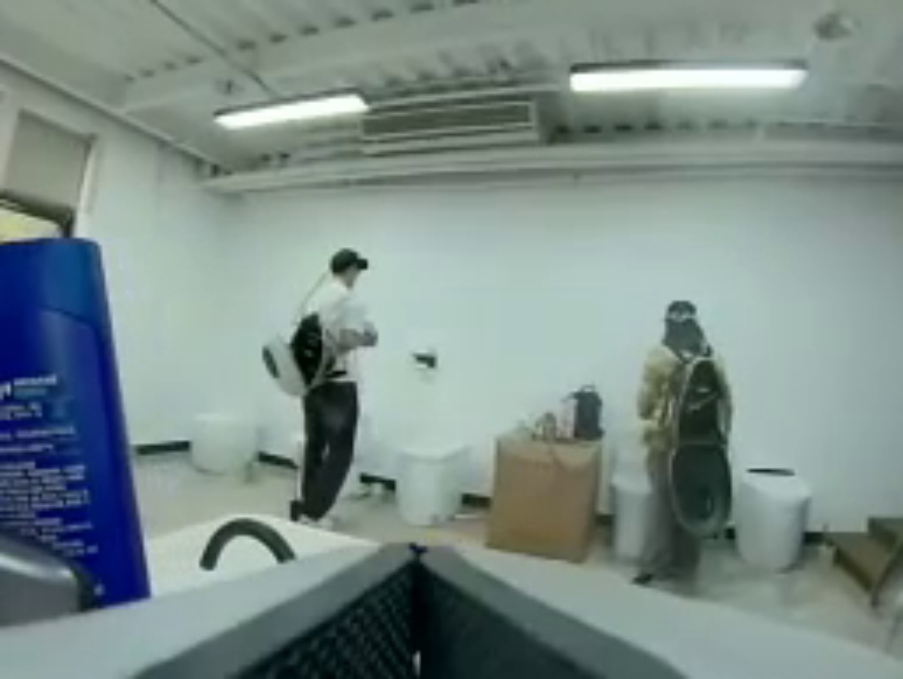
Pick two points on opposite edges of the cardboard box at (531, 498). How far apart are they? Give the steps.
Real span ≈ 56.7 cm
Opposite edges: (491, 494), (592, 504)
Span in pixels = √((592 - 491)² + (504 - 494)²) = 101 px
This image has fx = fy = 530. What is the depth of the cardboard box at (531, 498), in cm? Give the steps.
Distance from the camera = focal length · real span / span in pixels = 530 · 56.7 / 101 = 297.5 cm
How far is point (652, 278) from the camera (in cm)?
349.1
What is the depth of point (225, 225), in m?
4.99
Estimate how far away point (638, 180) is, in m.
3.62
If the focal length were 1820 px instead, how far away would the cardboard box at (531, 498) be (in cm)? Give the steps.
Distance from the camera = focal length · real span / span in pixels = 1820 · 56.7 / 101 = 1021.7 cm
